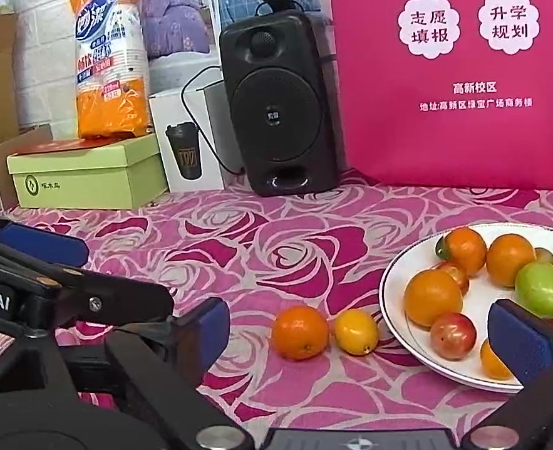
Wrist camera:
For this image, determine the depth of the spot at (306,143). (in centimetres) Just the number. 55.3
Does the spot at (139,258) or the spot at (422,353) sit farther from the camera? spot at (139,258)
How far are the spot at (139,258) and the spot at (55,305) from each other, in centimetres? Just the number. 36.7
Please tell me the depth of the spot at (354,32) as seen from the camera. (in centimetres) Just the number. 48.5
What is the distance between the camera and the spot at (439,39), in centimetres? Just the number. 45.6
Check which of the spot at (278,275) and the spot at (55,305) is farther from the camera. spot at (278,275)
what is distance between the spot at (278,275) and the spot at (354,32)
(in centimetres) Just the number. 27.8
